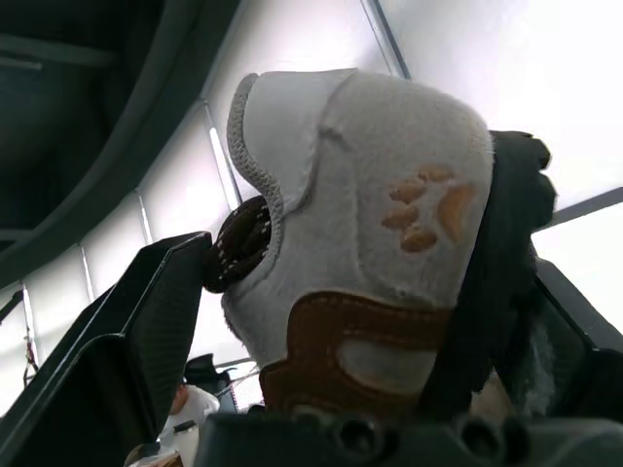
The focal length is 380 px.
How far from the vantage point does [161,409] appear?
0.238 ft

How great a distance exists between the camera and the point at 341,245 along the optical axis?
0.231 feet

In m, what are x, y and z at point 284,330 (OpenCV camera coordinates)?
(-0.006, 0.020, 0.078)

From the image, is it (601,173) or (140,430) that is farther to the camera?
(601,173)

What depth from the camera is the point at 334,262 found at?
0.233 ft

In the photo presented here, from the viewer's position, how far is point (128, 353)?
63 mm

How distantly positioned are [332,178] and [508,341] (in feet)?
0.149

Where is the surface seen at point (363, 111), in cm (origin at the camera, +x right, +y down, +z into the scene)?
(1.0, -2.3, 7.2)

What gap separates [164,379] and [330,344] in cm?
3.3

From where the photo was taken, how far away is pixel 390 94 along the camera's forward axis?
0.237ft

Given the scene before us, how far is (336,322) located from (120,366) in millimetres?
38

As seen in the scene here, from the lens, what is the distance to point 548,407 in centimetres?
6.6

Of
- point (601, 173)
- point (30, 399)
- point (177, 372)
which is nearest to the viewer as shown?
point (30, 399)

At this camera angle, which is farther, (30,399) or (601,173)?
(601,173)

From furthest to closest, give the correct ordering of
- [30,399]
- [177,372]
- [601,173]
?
[601,173] → [177,372] → [30,399]

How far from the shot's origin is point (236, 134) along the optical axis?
0.091 m

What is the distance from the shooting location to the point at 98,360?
6.1 centimetres

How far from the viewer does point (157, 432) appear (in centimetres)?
7.2

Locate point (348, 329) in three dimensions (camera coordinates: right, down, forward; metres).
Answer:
(0.007, 0.017, 0.070)

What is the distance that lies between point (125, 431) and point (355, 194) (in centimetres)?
5.9
